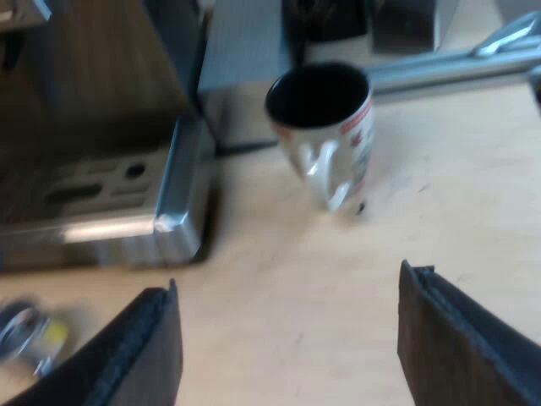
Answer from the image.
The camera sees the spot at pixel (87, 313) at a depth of 446 mm.
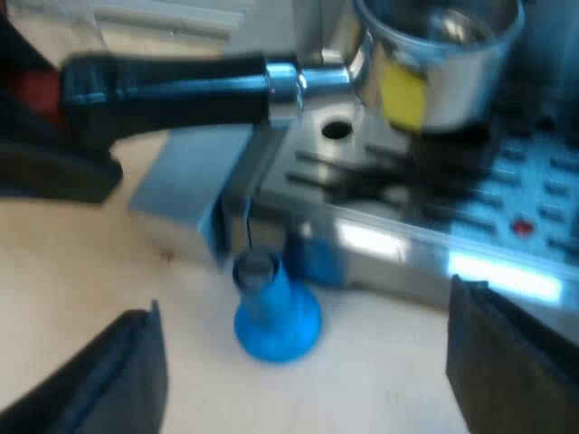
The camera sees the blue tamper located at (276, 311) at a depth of 283 mm.
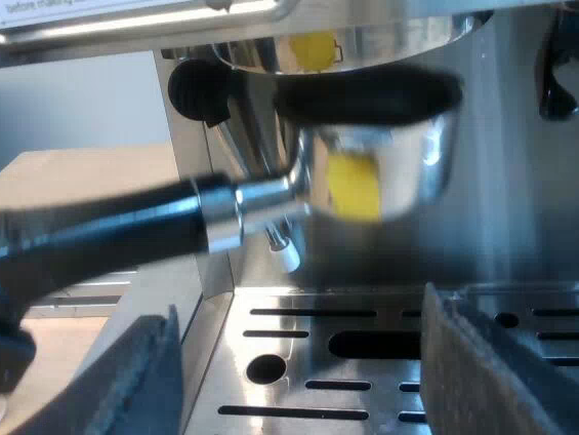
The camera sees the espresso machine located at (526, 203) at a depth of 294 mm.
